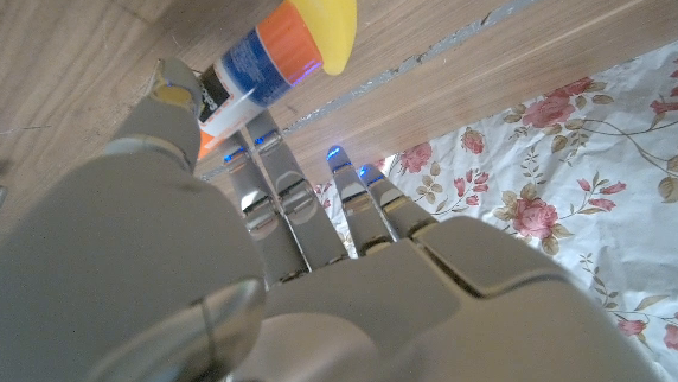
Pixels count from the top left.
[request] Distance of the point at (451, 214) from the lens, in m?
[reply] About 0.470 m.
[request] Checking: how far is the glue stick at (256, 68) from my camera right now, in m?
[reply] About 0.109 m.
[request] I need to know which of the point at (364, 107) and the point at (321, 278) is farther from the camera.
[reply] The point at (364, 107).
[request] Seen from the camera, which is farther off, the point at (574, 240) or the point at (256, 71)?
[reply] The point at (574, 240).
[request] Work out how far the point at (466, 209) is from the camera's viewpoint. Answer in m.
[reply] About 0.458 m.
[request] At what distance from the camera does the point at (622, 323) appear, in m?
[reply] About 0.350 m.
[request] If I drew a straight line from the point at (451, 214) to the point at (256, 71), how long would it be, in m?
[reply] About 0.434 m.
